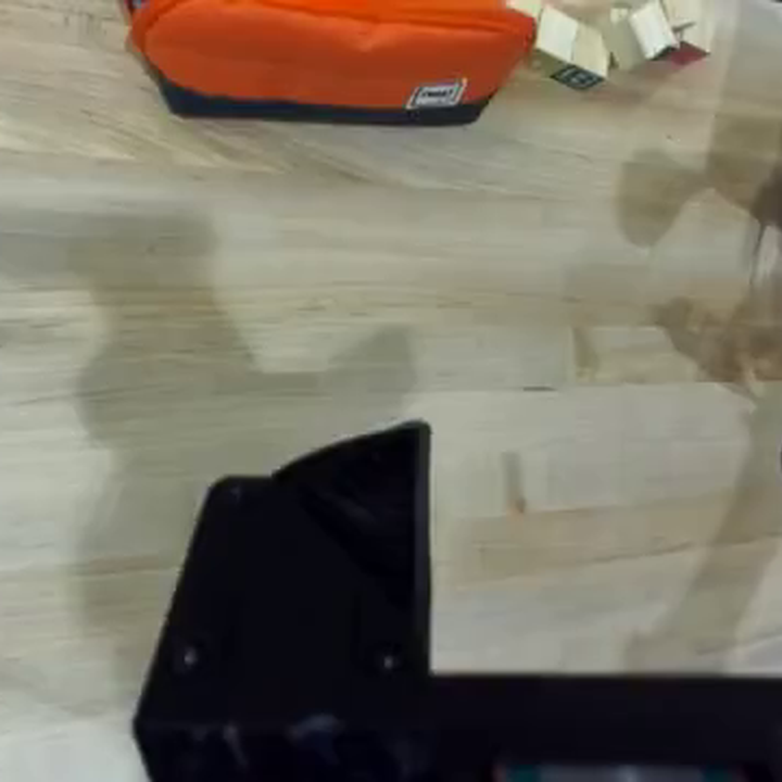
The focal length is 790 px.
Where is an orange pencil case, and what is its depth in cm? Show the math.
Position in the image: (329, 61)
Edge pixels: (148, 61), (518, 61)
Span in pixels = 518 - 148 = 370 px
Actual span ~ 21.4 cm
Depth = focal length * actual span / span in pixels = 790 * 21.4 / 370 = 45.7 cm
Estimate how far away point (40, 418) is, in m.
0.441
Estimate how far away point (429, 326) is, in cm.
54.0
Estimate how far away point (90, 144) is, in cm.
44.7
